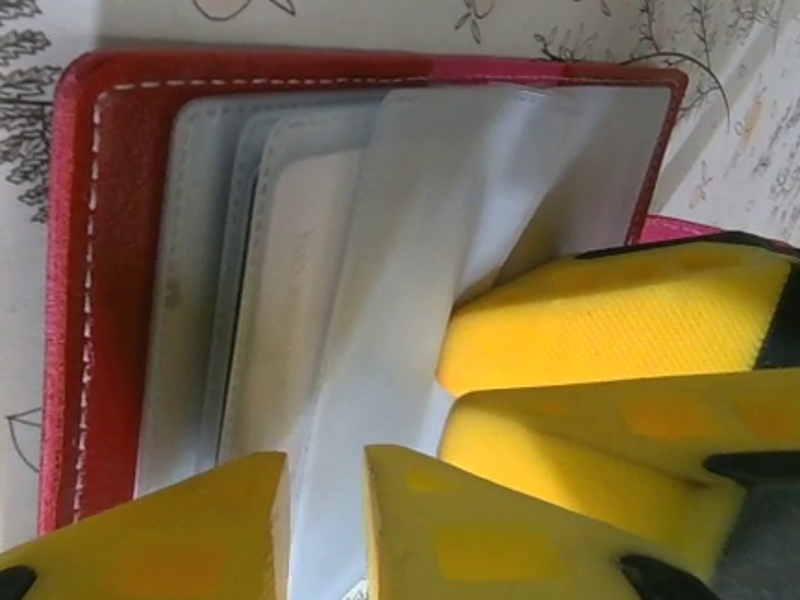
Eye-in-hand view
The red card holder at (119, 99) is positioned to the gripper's left.
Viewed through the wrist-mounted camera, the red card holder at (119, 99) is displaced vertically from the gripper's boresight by 51 mm up.
